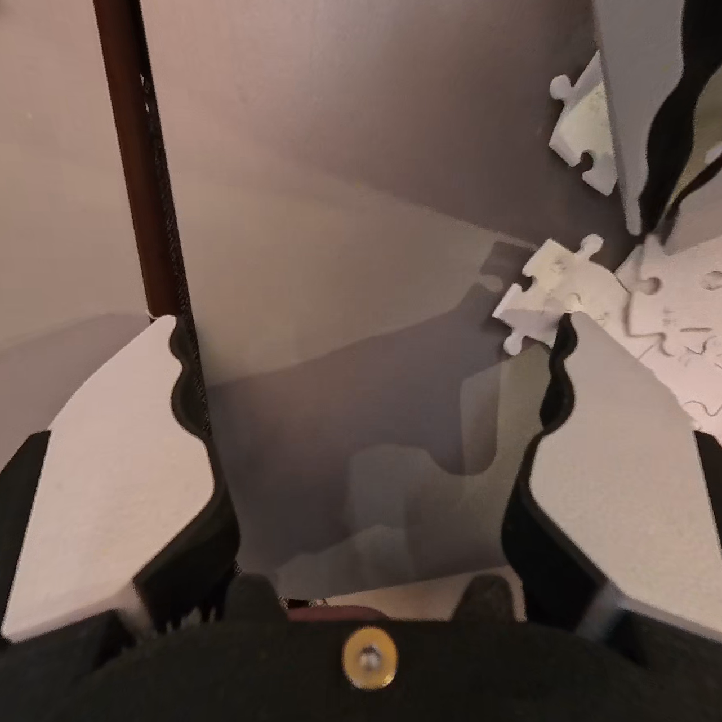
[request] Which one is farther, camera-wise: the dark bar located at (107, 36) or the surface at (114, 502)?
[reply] The dark bar located at (107, 36).
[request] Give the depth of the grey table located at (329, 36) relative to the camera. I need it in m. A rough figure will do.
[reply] 0.12 m.
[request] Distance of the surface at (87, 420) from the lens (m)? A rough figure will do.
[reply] 0.09 m.
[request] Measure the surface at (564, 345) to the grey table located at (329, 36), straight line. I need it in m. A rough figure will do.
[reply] 0.10 m.
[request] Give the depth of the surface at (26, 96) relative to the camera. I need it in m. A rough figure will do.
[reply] 0.12 m.
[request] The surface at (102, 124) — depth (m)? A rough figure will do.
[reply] 0.12 m.
